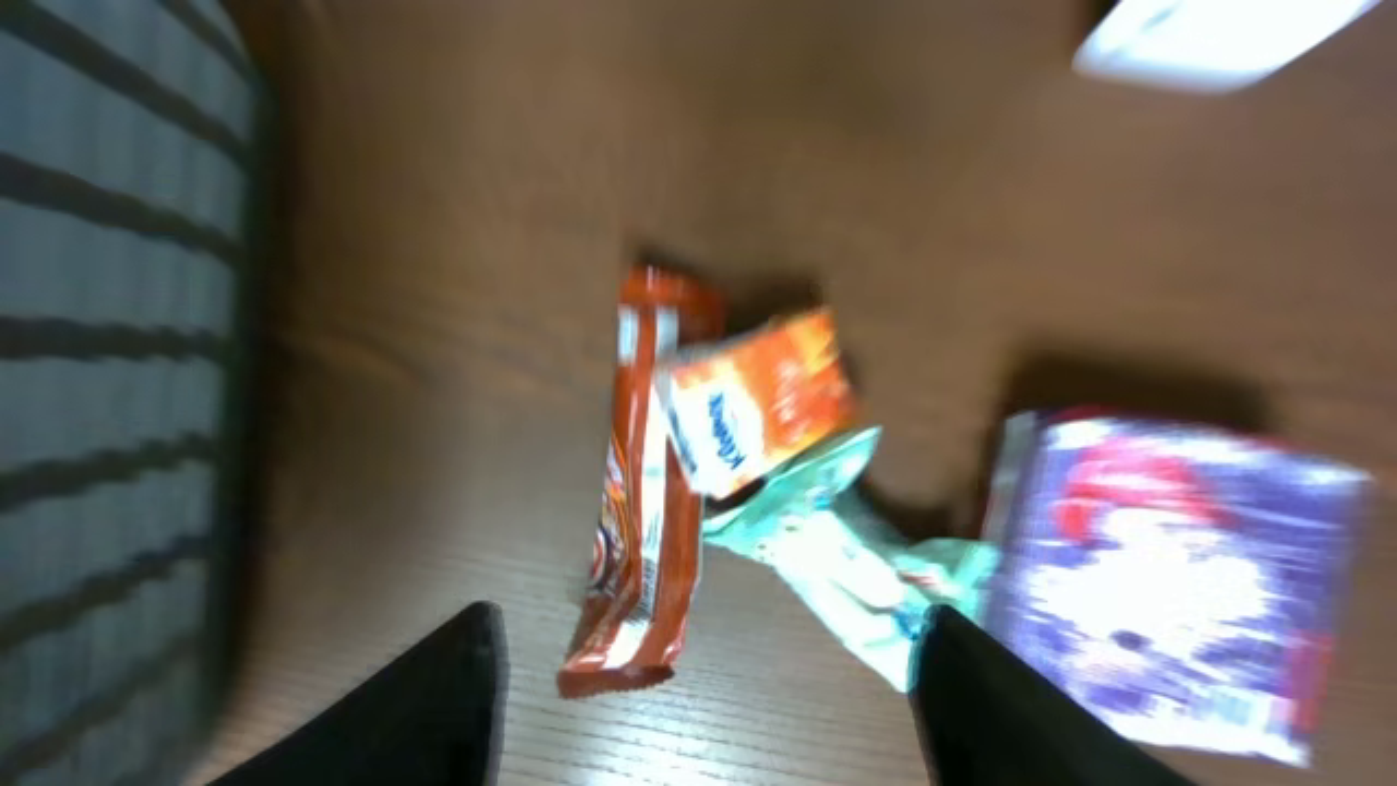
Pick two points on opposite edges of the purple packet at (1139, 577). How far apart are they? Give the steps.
True size ≈ 12.9 cm
Opposite edges: (1004, 549), (1335, 618)
Size in the image = √((1335 − 1004)² + (618 − 549)²) = 338 px
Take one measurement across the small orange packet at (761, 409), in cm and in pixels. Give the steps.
True size ≈ 5.0 cm
Opposite edges: (738, 336), (778, 463)
Size in the image = √((778 − 738)² + (463 − 336)²) = 133 px
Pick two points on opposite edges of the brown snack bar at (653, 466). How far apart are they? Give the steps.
True size ≈ 16.9 cm
Opposite edges: (618, 688), (684, 276)
Size in the image = √((684 − 618)² + (688 − 276)²) = 417 px
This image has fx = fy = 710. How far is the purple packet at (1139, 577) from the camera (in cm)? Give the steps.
Distance from the camera = focal length × true size / size in the image = 710 × 12.9 / 338 = 27.1 cm
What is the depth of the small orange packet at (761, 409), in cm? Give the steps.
Distance from the camera = focal length × true size / size in the image = 710 × 5.0 / 133 = 26.7 cm
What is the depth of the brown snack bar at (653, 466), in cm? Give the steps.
Distance from the camera = focal length × true size / size in the image = 710 × 16.9 / 417 = 28.8 cm
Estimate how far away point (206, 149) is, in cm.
23.8
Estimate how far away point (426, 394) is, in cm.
30.4
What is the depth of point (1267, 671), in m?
0.27
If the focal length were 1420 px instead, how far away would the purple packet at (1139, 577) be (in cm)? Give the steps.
Distance from the camera = focal length × true size / size in the image = 1420 × 12.9 / 338 = 54.2 cm
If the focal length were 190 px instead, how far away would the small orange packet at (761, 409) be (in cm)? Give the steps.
Distance from the camera = focal length × true size / size in the image = 190 × 5.0 / 133 = 7.1 cm
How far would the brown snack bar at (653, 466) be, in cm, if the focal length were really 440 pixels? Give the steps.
Distance from the camera = focal length × true size / size in the image = 440 × 16.9 / 417 = 17.8 cm
